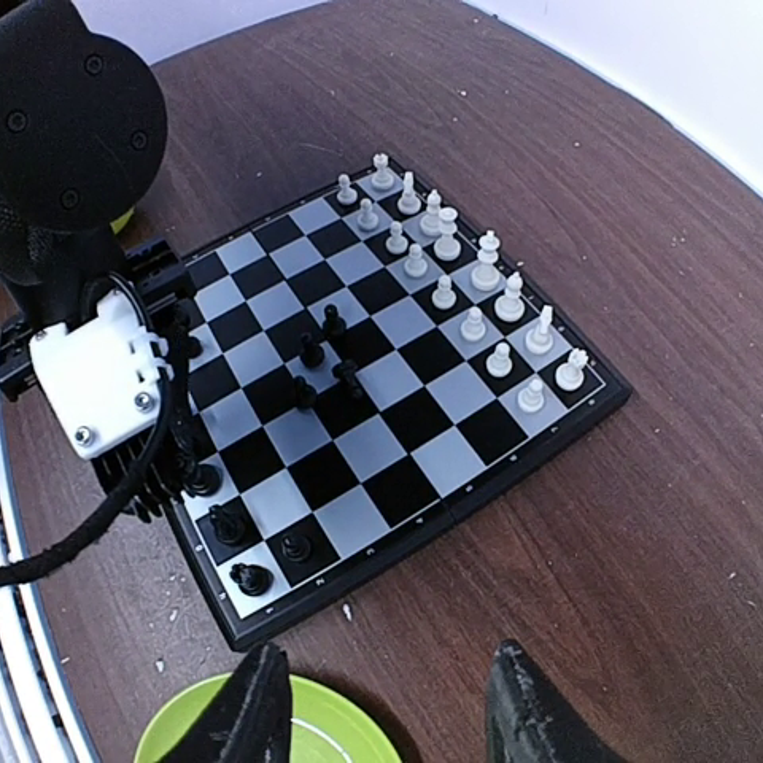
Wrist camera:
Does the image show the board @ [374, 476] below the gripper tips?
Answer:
no
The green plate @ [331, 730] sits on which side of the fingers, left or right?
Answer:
left
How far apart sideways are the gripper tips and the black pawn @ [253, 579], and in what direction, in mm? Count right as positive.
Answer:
-67
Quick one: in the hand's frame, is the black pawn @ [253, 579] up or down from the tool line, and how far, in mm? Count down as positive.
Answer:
117
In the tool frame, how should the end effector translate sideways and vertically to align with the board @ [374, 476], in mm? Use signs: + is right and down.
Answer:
-4, 84
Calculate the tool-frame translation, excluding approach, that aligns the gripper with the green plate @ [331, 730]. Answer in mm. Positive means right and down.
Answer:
-26, 178
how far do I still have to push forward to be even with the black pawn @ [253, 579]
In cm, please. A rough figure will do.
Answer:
14
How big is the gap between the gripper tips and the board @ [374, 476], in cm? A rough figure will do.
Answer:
21
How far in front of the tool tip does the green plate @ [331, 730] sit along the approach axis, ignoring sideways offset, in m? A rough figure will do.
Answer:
0.08
